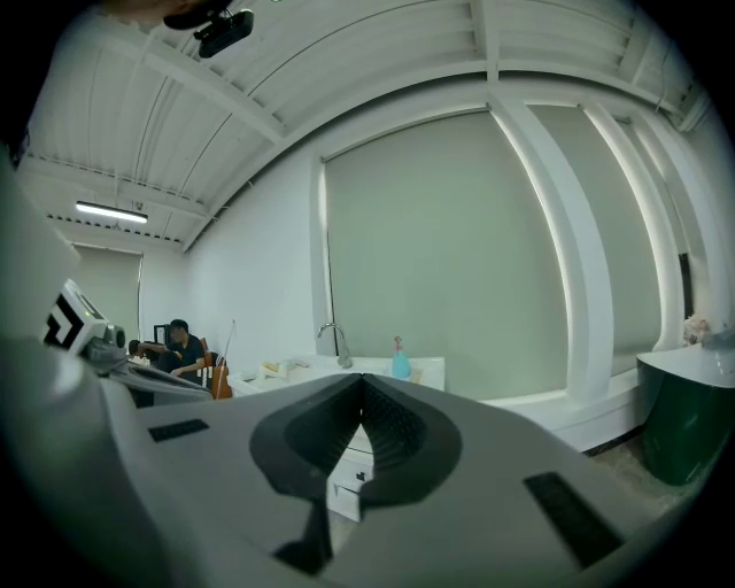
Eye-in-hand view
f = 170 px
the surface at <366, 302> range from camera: 115.7 centimetres
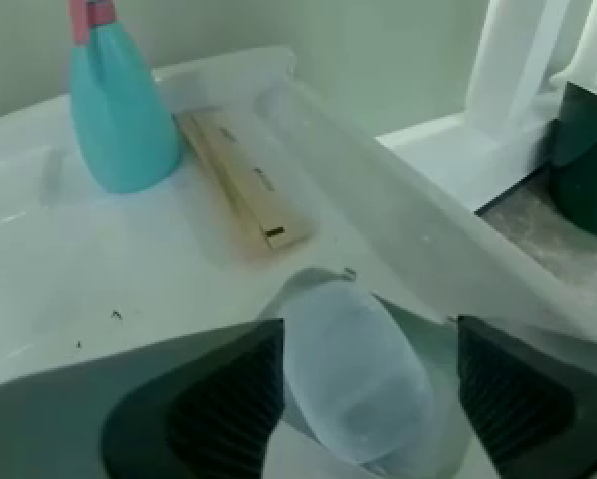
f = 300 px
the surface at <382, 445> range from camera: 11.4 centimetres
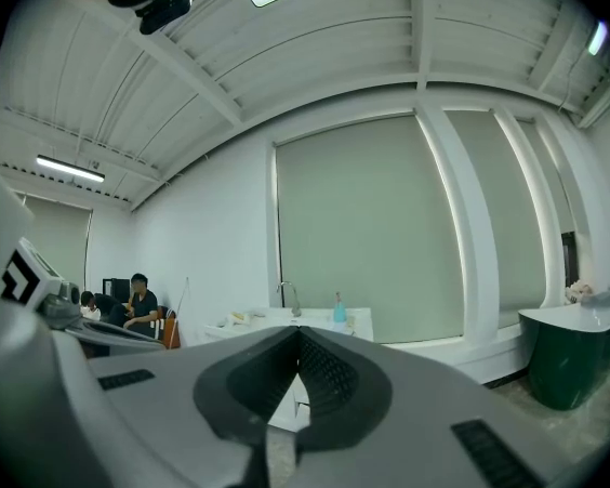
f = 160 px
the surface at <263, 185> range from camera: 144.3 centimetres
